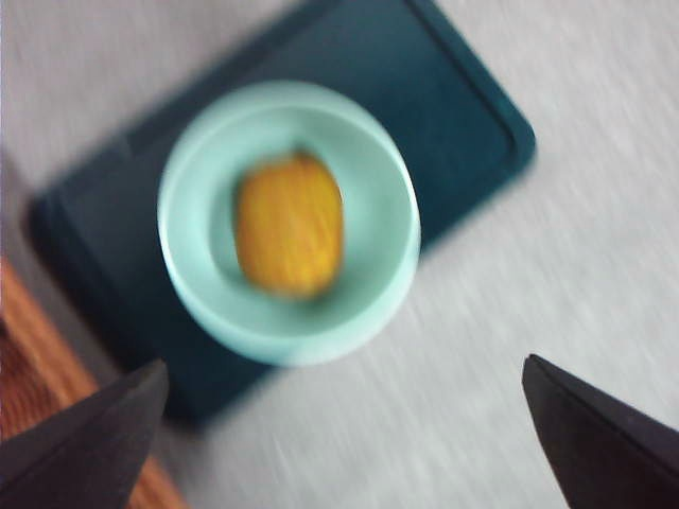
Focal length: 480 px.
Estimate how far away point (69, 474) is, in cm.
8.6
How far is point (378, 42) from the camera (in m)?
0.299
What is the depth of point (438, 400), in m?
0.284
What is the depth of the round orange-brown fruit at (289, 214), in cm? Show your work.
Physical size ≈ 7.3 cm
Edges: (289, 156), (289, 296)
Size in pixels = 296 − 156 = 140 px
Distance = focal length × physical size / size in pixels = 480 × 7.3 / 140 = 25.0 cm
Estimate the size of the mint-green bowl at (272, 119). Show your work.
Physical size ≈ 17.3 cm
Edges: (249, 86), (327, 360)
Size in pixels = √((327 − 249)² + (360 − 86)²) = 285 px
